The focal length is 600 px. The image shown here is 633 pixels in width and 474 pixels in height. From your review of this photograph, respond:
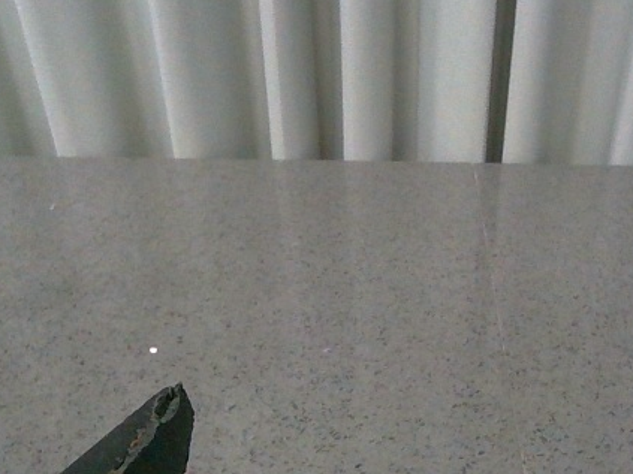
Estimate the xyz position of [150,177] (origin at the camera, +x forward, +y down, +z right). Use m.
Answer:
(0.652, -0.063, -0.175)

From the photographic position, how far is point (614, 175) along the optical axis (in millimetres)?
598

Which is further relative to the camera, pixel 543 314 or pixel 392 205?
pixel 392 205

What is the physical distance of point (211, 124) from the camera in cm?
71.2

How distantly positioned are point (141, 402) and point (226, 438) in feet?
0.192

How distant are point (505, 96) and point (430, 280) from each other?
1.039 ft

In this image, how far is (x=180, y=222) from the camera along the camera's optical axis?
55.0 centimetres

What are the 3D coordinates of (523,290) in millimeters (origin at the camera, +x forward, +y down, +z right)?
(418, 39, 149)

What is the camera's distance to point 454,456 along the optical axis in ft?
0.943

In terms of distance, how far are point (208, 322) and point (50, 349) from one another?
0.099 m

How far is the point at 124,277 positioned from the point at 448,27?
1.336 ft

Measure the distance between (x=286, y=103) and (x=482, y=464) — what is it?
1.590 feet

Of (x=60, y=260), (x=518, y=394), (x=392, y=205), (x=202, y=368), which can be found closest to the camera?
(x=518, y=394)

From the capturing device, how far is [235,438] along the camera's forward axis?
31.0cm

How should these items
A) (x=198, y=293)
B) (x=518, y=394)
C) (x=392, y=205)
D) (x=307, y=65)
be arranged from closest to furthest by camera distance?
(x=518, y=394) → (x=198, y=293) → (x=392, y=205) → (x=307, y=65)

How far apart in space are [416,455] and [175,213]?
356 millimetres

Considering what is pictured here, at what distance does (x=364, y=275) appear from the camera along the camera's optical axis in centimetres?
44.9

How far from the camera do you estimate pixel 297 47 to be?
657 millimetres

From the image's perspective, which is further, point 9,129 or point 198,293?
point 9,129

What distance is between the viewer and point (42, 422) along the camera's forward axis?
32.8 centimetres

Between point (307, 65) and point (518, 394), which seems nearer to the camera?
point (518, 394)

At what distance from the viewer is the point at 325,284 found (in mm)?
439

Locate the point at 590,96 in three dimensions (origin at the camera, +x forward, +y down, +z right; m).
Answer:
(0.643, -0.156, 0.303)
